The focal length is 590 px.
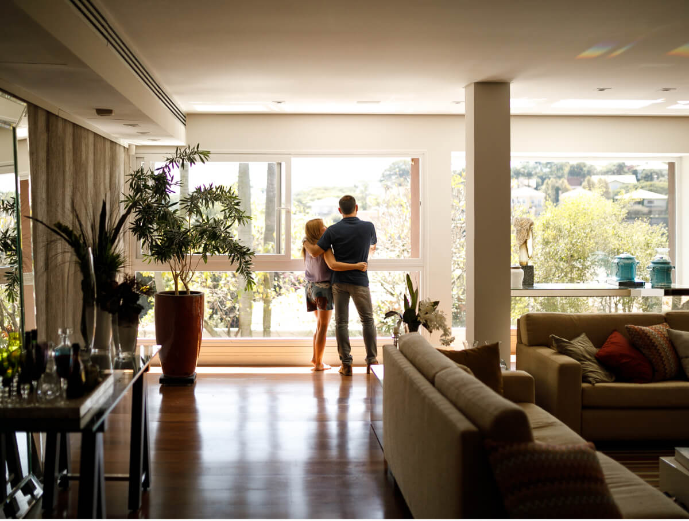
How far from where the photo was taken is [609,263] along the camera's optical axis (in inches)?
263

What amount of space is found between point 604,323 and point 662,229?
313 cm

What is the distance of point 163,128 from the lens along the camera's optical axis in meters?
4.97

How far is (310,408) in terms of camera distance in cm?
459

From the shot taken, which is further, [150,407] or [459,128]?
[459,128]

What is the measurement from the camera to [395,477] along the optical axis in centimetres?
299

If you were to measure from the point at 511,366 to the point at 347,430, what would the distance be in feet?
8.38

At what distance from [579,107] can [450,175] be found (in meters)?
1.43

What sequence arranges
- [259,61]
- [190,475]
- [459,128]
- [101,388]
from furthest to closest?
1. [459,128]
2. [259,61]
3. [190,475]
4. [101,388]

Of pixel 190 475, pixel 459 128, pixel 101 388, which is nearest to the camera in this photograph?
pixel 101 388

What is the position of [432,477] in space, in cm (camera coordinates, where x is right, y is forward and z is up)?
(33, 222, -81)

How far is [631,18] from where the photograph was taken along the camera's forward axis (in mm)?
3363

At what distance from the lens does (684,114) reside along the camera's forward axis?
6.39 metres

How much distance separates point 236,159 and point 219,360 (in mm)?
2148

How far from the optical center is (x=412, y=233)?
6473 mm

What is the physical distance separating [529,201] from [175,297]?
13.2 ft

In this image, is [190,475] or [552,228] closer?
[190,475]

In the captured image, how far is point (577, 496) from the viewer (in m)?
1.82

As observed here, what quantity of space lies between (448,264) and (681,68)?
278 centimetres

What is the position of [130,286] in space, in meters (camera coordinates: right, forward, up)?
(-1.01, 2.80, -0.12)

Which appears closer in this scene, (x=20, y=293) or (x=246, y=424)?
(x=20, y=293)

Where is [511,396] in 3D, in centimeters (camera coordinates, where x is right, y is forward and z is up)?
(100, 354, -81)

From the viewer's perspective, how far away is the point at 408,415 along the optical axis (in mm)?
2658
